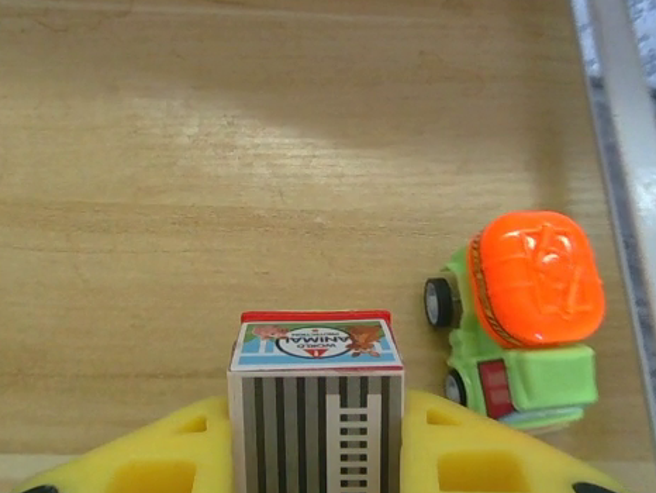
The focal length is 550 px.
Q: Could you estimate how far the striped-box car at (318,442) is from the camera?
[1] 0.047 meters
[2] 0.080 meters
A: [2]
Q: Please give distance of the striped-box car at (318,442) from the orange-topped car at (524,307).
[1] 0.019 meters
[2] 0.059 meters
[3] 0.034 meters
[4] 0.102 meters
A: [2]
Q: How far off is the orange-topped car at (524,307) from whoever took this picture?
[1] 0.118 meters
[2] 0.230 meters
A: [1]
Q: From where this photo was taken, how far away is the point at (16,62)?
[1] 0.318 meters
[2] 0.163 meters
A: [2]
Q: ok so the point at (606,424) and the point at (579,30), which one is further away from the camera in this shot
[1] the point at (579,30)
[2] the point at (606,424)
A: [1]
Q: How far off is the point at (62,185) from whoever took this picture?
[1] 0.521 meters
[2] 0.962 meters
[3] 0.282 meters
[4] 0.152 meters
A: [4]
